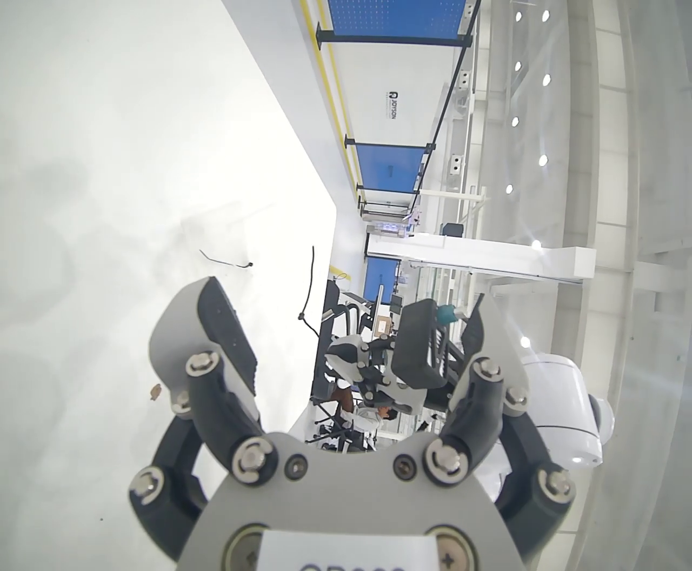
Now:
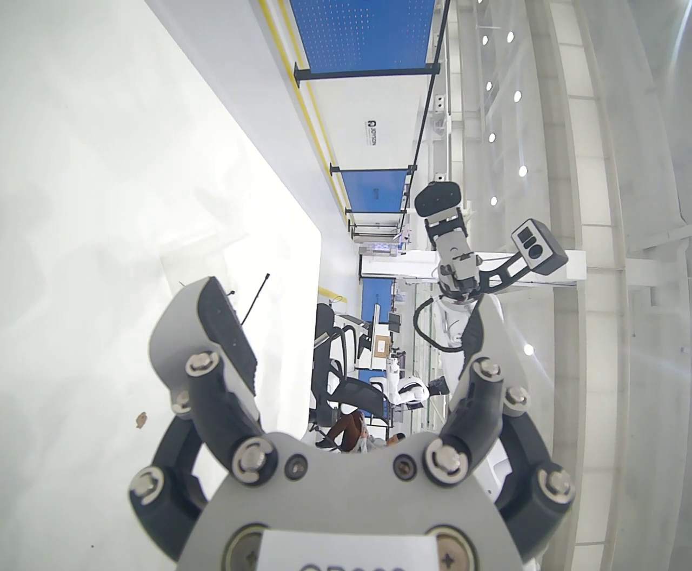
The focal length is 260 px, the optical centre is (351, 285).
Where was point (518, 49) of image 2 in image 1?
[552, 30]
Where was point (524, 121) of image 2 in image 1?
[550, 108]
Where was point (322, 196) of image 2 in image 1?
[334, 169]
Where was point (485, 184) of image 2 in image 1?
[502, 171]
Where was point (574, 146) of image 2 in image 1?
[600, 139]
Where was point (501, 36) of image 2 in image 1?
[536, 14]
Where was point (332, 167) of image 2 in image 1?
[347, 139]
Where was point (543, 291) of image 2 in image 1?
[547, 286]
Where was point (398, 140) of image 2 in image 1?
[419, 116]
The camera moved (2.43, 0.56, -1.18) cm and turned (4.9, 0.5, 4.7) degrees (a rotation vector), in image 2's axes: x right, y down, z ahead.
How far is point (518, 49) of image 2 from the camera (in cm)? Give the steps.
Match in image 1: (552, 30)
Lens distortion: too large to triangulate
Depth: about 409.4 cm
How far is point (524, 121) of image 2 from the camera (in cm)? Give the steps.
Match in image 1: (550, 108)
Lens distortion: too large to triangulate
Depth: about 425.9 cm
